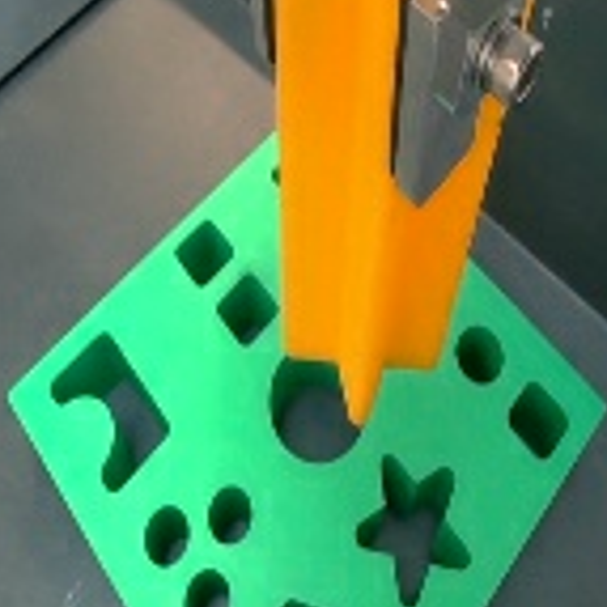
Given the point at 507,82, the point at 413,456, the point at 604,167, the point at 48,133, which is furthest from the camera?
the point at 48,133

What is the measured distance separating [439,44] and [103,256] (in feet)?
1.204

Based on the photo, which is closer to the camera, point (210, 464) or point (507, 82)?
point (507, 82)

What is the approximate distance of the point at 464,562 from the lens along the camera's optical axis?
33.4cm

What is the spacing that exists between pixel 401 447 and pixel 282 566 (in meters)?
0.074

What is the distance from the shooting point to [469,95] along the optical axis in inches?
4.80

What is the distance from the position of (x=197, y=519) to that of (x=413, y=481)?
0.109 metres

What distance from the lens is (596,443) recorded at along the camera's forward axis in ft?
1.303

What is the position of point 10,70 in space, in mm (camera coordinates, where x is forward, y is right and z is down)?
(497, -222, -133)

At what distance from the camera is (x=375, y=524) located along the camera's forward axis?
351 millimetres

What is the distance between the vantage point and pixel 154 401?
0.358 metres

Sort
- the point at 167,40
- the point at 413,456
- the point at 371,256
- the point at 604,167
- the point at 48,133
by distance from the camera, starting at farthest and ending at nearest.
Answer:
the point at 167,40 → the point at 48,133 → the point at 604,167 → the point at 413,456 → the point at 371,256

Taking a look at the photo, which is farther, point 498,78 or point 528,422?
point 528,422

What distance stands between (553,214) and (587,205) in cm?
2.4

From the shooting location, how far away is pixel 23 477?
395 millimetres

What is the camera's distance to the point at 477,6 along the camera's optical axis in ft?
0.362

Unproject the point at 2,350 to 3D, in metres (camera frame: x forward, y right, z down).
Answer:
(0.423, -0.188, 0.021)

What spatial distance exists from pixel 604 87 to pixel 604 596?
210mm

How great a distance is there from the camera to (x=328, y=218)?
18.0 cm

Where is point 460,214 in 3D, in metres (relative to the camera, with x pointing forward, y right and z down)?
(0.176, 0.042, -0.018)

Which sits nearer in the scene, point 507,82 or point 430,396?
point 507,82

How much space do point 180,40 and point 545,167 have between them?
0.286m

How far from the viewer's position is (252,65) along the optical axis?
0.502 meters
